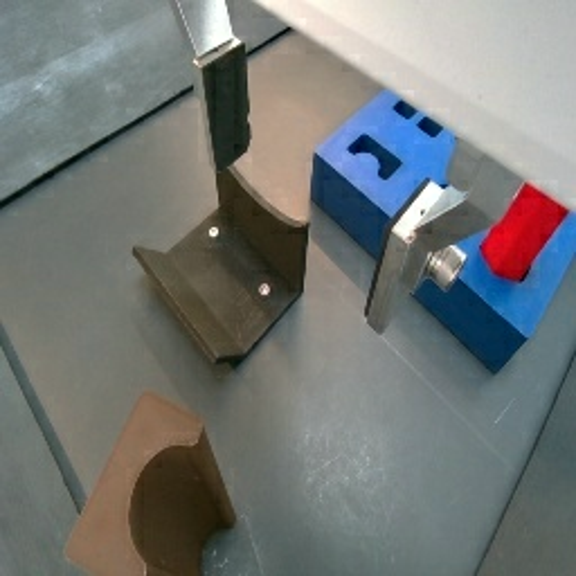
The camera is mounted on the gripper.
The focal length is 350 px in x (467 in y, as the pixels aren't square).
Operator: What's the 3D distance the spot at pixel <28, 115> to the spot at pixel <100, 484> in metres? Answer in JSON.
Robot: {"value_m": 0.404}
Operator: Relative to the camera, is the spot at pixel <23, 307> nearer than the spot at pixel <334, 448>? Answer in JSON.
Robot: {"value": false}
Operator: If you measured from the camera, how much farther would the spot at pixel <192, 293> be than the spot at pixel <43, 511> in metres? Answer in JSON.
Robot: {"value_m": 0.091}
